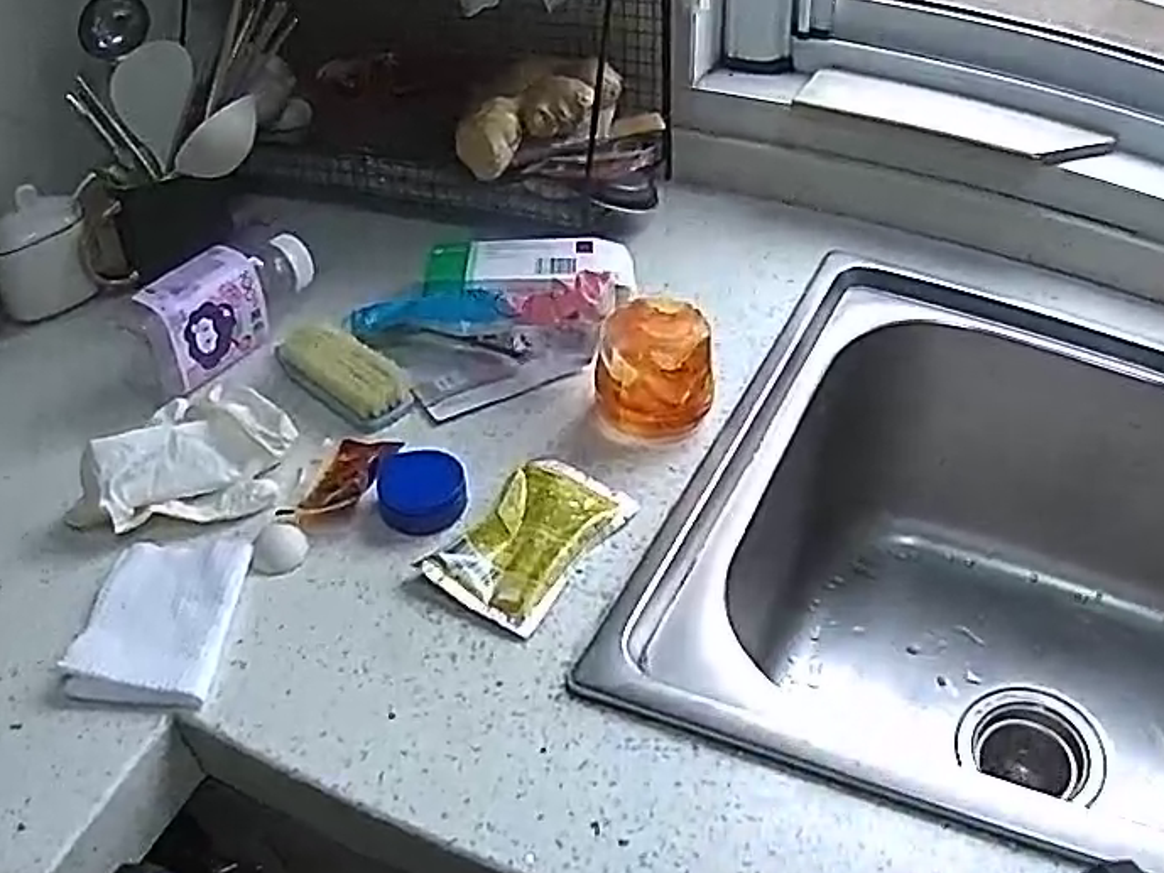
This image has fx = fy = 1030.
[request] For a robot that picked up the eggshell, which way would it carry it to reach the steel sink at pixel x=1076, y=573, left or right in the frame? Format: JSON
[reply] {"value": "right"}
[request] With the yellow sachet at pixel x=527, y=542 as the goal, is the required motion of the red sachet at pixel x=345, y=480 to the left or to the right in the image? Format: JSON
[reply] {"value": "right"}
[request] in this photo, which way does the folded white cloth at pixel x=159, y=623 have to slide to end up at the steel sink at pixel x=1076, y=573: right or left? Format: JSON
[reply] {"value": "right"}
